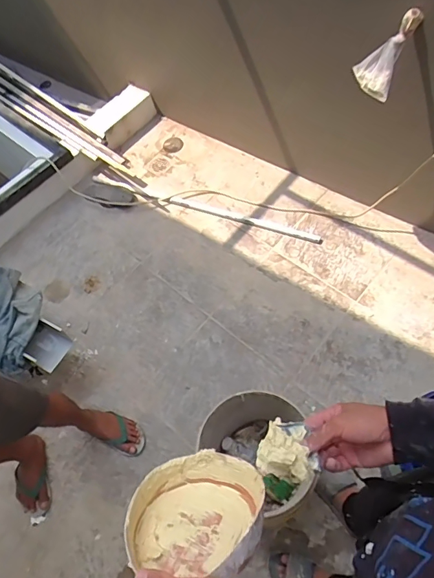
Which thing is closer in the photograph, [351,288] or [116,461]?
[116,461]

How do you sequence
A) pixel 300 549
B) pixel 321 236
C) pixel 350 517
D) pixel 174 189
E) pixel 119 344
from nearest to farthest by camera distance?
pixel 350 517 < pixel 300 549 < pixel 119 344 < pixel 321 236 < pixel 174 189

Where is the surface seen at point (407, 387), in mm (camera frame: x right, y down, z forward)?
(684, 354, 1536)

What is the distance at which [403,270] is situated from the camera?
69.32 inches

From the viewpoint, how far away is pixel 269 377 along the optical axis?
62.24 inches

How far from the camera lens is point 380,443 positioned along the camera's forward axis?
0.510 m

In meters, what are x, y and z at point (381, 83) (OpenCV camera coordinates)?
(0.491, -0.615, 1.285)

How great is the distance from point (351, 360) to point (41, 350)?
110.9 centimetres

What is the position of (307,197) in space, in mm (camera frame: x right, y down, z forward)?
(428, -432, 2029)

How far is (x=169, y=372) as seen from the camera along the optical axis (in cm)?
163.5

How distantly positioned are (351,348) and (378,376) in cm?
13.5

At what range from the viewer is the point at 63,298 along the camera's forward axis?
1812 millimetres

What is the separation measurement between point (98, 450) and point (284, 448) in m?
1.169

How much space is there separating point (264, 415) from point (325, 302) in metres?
0.604

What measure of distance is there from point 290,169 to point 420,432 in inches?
67.83

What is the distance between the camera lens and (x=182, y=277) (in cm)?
180.3

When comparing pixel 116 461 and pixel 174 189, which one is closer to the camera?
pixel 116 461

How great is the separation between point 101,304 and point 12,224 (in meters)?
0.634

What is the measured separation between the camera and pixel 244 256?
186.5 cm

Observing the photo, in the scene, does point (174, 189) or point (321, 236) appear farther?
point (174, 189)

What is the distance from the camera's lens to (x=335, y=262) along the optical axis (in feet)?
5.951

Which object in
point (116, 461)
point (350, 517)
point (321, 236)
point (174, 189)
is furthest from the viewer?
point (174, 189)

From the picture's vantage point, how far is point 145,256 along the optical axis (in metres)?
1.910
